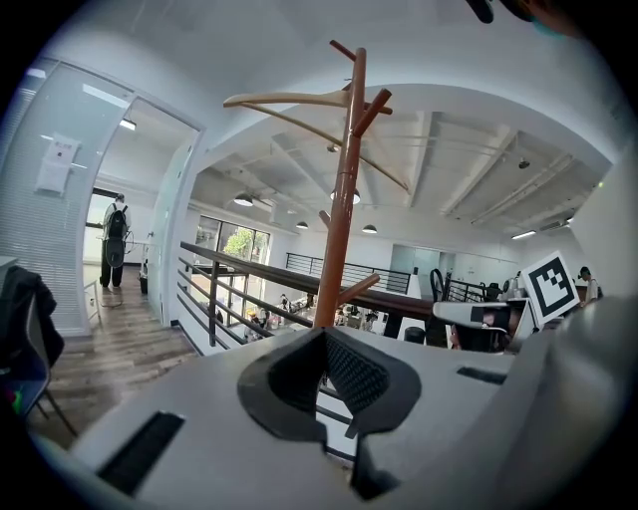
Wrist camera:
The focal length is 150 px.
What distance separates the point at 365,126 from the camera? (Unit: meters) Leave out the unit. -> 0.20
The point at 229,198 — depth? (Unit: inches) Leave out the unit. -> 176
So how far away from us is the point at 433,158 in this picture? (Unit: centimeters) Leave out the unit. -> 267
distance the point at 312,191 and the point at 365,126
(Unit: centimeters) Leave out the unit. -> 520
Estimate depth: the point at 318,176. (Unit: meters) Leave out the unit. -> 4.18
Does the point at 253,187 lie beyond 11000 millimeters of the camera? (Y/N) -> N
